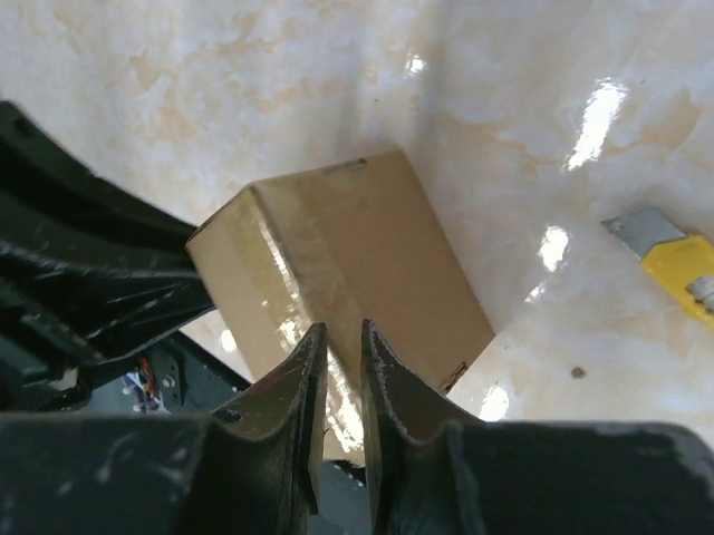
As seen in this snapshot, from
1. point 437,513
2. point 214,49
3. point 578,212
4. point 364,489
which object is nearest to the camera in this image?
point 437,513

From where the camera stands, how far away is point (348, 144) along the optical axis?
0.810 feet

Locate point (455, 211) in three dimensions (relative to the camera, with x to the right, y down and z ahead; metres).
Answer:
(0.050, -0.030, 0.221)

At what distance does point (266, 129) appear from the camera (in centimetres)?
28.2

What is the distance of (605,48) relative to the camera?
162 millimetres

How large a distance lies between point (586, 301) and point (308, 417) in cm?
15.9

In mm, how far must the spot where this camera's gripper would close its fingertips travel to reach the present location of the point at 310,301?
16

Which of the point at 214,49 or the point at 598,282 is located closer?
the point at 598,282

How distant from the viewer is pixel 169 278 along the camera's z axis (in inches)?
7.61

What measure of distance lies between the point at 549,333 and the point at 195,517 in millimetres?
207

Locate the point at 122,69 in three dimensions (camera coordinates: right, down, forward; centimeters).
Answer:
(-19.4, -16.7, 35.7)

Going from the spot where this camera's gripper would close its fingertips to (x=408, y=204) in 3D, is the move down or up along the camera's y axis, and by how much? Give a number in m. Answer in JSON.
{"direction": "up", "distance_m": 0.053}

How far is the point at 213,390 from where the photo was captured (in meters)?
0.440

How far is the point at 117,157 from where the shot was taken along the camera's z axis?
1.344 feet

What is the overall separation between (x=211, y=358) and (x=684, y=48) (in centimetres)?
41.8

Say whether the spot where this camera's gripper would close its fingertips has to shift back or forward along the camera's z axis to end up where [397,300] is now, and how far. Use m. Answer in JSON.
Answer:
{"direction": "forward", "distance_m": 0.034}

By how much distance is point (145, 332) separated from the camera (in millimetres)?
209

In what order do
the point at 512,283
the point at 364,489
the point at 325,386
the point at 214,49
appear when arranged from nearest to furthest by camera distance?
the point at 325,386 < the point at 512,283 < the point at 214,49 < the point at 364,489

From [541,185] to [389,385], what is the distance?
0.461ft

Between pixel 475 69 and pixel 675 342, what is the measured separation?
14.4 cm

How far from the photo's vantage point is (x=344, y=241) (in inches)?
6.78

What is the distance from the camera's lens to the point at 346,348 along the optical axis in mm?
154

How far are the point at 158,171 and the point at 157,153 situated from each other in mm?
16

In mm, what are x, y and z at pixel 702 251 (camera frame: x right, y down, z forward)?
(126, -7, 158)

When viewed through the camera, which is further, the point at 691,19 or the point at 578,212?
the point at 578,212

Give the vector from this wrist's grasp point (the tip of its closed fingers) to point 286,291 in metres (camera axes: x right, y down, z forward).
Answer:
(-0.021, -0.013, 0.006)

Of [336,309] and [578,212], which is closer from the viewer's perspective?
[336,309]
